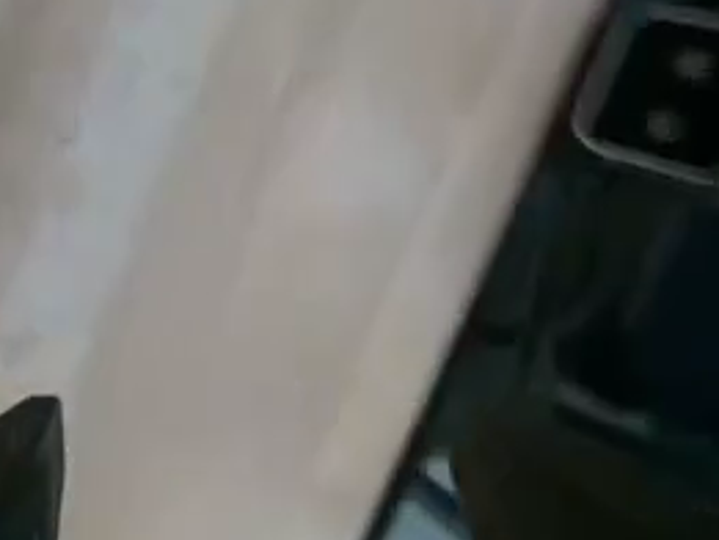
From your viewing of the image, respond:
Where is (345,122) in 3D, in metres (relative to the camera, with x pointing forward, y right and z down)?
(0.206, -0.004, -0.033)

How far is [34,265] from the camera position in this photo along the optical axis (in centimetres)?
14.8

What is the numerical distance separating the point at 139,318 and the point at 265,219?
3.7cm

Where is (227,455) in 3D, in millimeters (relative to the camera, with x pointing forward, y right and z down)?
(215, -32, 45)

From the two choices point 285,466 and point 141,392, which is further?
point 285,466

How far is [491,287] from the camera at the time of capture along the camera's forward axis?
11.23 inches

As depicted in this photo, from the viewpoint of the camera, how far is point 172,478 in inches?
7.89

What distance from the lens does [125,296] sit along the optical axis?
6.65 inches

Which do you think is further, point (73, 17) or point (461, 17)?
point (461, 17)

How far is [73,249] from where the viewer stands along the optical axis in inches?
6.06

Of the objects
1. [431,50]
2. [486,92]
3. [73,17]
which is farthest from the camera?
[486,92]

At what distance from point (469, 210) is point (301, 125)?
0.09 meters

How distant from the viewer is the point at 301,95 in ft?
0.63

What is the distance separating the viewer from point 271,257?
0.20m

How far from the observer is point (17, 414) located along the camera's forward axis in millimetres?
94

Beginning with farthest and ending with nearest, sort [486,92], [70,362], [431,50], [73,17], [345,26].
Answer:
1. [486,92]
2. [431,50]
3. [345,26]
4. [70,362]
5. [73,17]

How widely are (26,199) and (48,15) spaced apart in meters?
0.03

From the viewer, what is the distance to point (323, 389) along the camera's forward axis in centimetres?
23.8

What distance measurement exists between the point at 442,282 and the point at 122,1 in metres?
0.15

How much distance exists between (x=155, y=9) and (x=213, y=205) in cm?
4.4

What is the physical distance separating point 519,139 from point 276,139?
10.8cm

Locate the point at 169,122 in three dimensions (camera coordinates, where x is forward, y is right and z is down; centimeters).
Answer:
(16.2, -3.5, -2.7)

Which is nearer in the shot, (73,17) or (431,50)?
(73,17)
